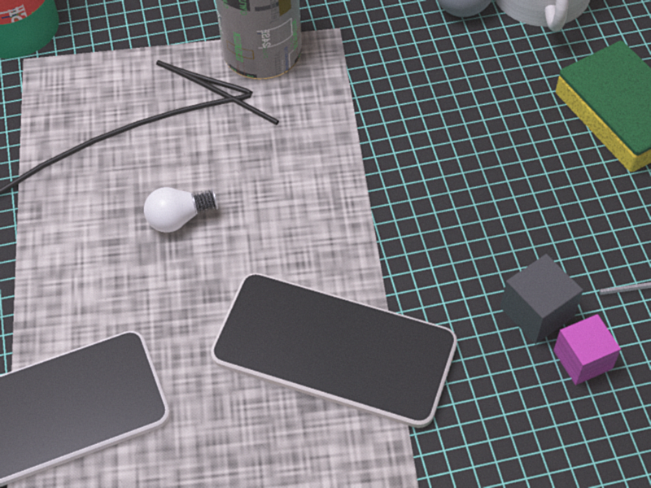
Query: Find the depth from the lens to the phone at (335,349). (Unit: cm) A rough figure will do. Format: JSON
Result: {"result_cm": 79}
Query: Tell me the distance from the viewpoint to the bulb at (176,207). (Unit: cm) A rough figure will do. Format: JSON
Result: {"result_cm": 83}
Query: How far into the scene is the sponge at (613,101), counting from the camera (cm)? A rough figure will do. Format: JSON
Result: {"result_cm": 89}
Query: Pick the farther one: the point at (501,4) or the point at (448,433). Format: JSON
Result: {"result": "point at (501,4)"}
